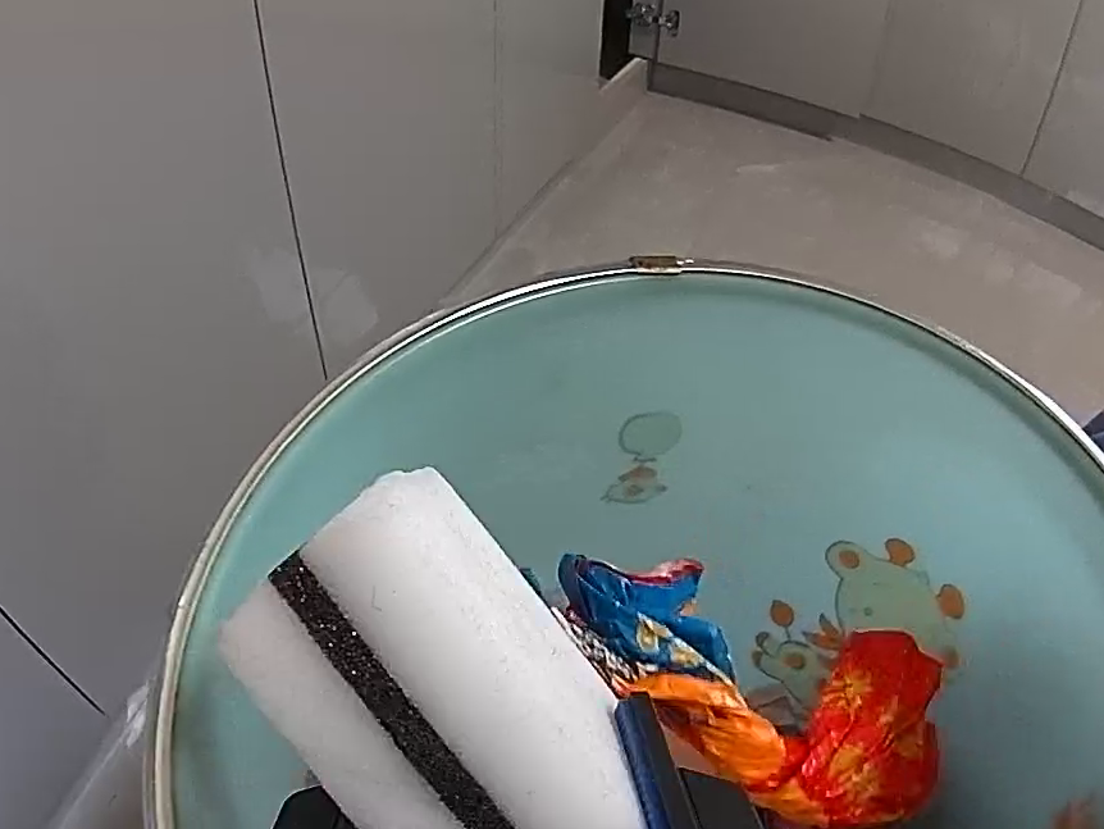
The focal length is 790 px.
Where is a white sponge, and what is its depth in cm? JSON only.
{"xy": [433, 692], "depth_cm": 8.5}
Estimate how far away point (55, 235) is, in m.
0.412
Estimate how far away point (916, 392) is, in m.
0.190
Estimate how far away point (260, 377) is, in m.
0.690
